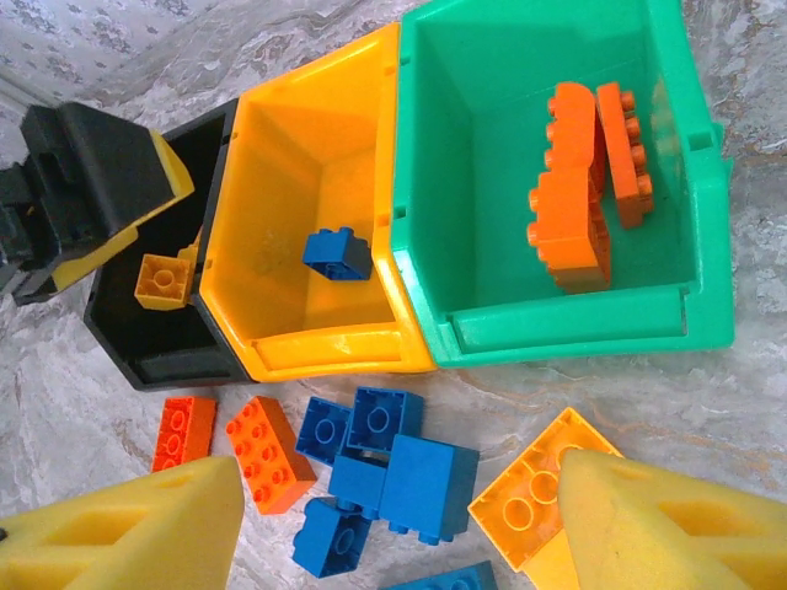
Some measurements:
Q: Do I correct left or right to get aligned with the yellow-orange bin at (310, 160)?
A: left
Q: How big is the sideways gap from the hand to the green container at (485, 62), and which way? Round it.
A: right by 5cm
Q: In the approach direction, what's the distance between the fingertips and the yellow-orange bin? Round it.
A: about 29cm
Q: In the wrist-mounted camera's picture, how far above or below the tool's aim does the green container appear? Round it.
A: up by 8cm
